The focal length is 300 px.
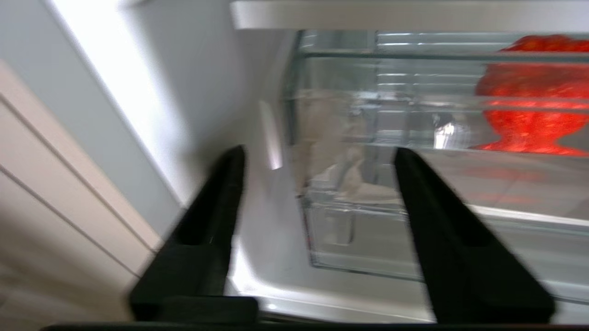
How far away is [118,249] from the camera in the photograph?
242 millimetres
